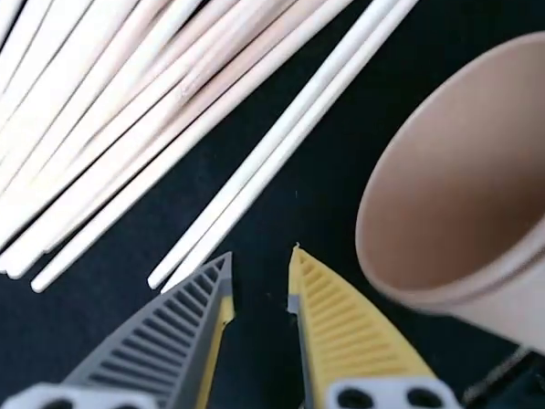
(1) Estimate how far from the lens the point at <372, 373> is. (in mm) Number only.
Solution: 83
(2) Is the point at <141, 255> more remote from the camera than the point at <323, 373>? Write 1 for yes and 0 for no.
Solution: 1
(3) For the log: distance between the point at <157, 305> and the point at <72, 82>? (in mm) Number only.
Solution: 85
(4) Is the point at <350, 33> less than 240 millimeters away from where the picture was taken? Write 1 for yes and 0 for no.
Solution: 1
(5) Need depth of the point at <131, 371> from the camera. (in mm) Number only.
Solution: 83
